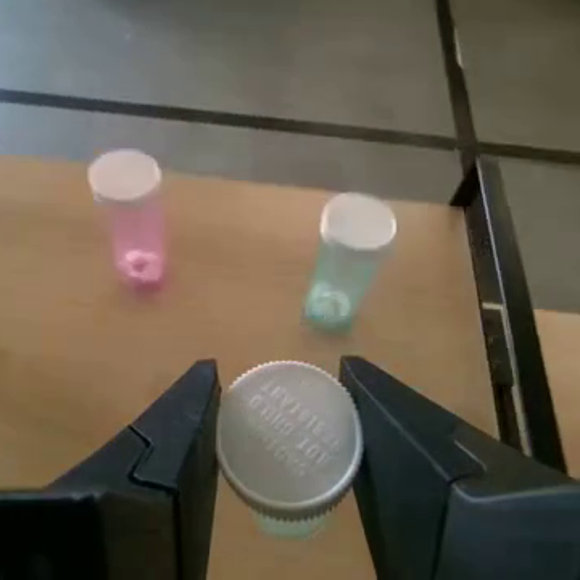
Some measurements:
Give me the width of the white cap at (356,224), please. Tell me briefly.
=> 1.0 in or so.
